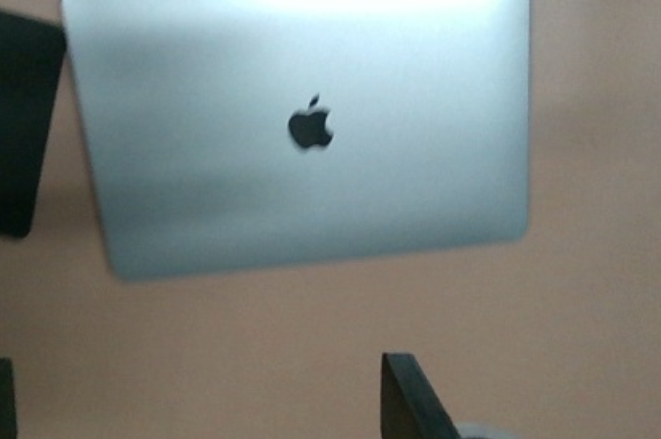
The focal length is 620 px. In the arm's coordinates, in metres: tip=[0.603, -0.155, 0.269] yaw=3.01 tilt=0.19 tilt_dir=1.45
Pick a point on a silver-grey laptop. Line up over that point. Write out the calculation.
Silver-grey laptop: pixel (323, 111)
Spot straight below the gripper: (224, 118)
Gap right in the picture ~ 0.067 m
Gap up in the picture ~ 0.004 m
Picture right, in the arm's axes = (cos(yaw), sin(yaw)) = (cos(3.01), sin(3.01)) = (-0.991, 0.131)
Picture up, in the arm's axes = (-sin(yaw), cos(yaw)) = (-0.131, -0.991)
Move = gap right * picture right + gap up * picture up = 0.067 * (-0.991, 0.131) + 0.004 * (-0.131, -0.991) = (-0.067, 0.005) m
Goal = tip + move = (0.603, -0.155) + (-0.067, 0.005) = (0.536, -0.150) m
Distance to move = sqrt((-0.067)**2 + 0.005**2) = 0.067 m
Lined up before moving (within 0.02 m)? 0.067 >= 0.02, so no
